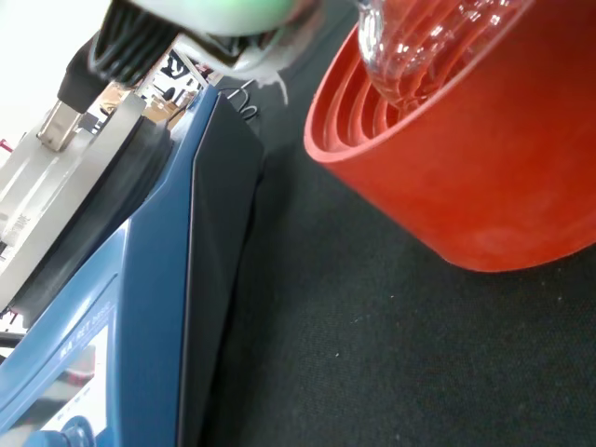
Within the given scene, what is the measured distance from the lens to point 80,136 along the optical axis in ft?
0.942

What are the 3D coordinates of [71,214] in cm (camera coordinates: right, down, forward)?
(-10.6, -0.5, 26.5)

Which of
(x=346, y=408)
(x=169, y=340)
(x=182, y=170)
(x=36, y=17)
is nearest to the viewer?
(x=346, y=408)

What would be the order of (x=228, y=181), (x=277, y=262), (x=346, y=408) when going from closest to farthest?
(x=346, y=408), (x=277, y=262), (x=228, y=181)

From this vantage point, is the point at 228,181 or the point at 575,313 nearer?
the point at 575,313

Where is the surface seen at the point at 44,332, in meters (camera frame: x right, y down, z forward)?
(-0.116, 0.049, 0.261)

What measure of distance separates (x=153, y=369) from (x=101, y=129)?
13.2cm

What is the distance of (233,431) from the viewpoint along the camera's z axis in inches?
7.87

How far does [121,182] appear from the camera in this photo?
10.95 inches

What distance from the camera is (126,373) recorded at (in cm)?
19.3

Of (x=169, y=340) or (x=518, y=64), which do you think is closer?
(x=518, y=64)

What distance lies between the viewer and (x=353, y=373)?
16.4cm

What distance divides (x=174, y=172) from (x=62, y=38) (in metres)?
2.557

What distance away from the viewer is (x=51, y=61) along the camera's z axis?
252.7 cm

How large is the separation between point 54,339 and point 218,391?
0.260ft

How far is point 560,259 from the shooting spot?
128 millimetres

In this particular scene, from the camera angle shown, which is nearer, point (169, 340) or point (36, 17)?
point (169, 340)

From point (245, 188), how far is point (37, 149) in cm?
11.0

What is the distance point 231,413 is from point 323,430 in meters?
0.059

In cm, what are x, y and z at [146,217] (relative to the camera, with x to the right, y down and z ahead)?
(-6.6, -0.3, 24.6)

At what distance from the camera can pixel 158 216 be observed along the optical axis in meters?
0.251

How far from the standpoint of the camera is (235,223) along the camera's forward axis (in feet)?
0.988

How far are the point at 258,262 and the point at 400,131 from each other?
17.2 centimetres
